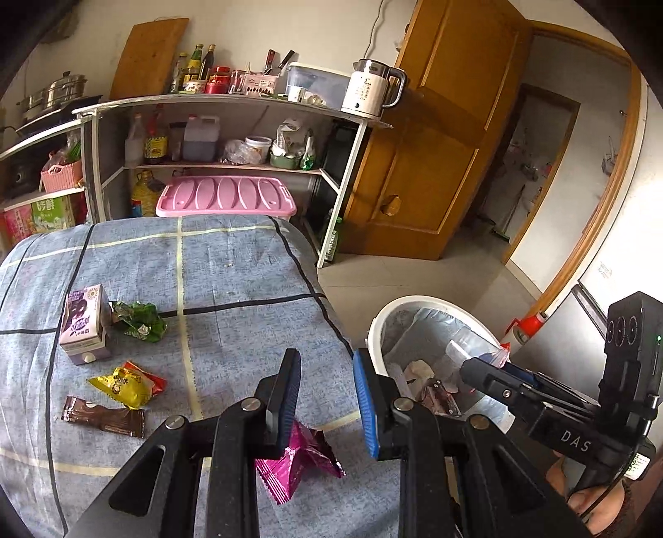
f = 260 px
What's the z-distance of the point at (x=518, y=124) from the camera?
Roughly 192.6 cm
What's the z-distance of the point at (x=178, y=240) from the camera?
Roughly 32.2 cm
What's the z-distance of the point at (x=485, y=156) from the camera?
Roughly 113.3 cm
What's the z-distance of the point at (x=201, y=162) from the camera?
Roughly 93.9 cm
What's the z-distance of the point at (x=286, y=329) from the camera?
Roughly 26.1 cm
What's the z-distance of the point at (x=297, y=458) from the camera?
Roughly 14.5 cm
